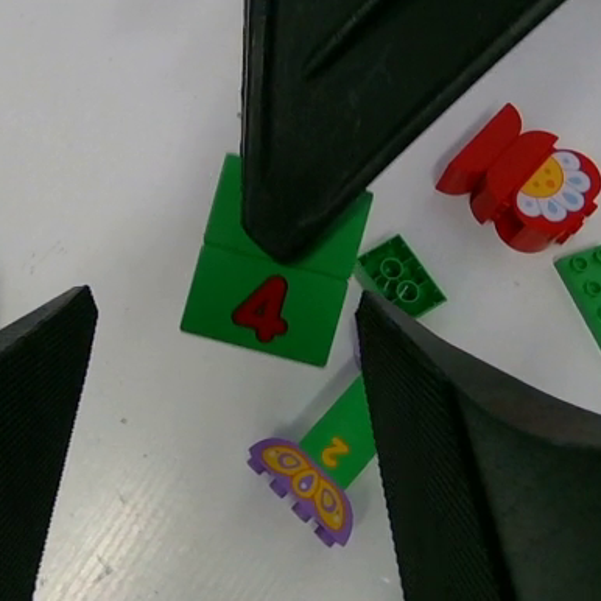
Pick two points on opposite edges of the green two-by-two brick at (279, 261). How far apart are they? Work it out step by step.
Real size ≈ 3.0 cm
Edge pixels: (204, 241), (346, 280)
Size in the image = √((346 - 204)² + (280 - 241)²) = 147 px
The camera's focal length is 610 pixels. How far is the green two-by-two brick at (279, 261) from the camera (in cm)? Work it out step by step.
Distance from the camera = focal length · real size / size in the image = 610 · 3.0 / 147 = 12.4 cm
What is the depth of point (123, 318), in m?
0.364
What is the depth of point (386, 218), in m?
0.387
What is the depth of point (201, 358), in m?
0.354
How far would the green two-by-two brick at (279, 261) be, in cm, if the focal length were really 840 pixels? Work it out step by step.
Distance from the camera = focal length · real size / size in the image = 840 · 3.0 / 147 = 17.1 cm
